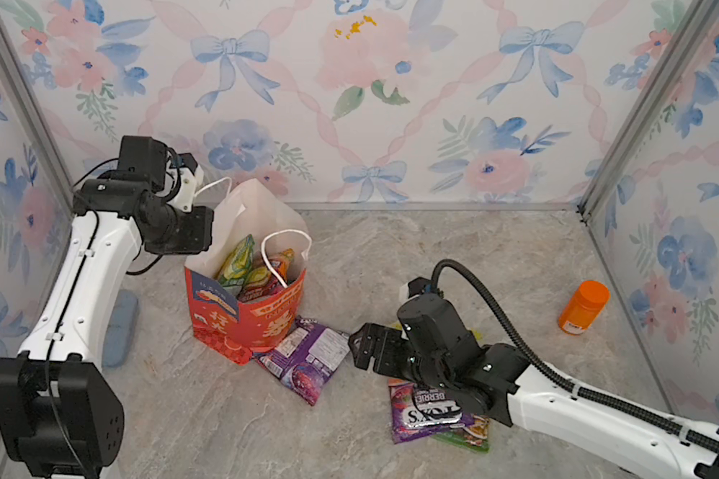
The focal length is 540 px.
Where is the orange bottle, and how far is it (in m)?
(588, 300), 0.950 m
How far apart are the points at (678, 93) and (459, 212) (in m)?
0.453
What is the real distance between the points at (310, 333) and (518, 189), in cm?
63.2
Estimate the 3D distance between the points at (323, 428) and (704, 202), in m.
0.763
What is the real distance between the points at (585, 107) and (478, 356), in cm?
68.6
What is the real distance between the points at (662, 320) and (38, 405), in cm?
107.6
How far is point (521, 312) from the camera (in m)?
1.056
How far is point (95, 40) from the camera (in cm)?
96.2
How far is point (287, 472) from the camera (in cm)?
86.0
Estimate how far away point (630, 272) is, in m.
1.127
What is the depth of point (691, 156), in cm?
96.1
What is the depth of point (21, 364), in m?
0.466
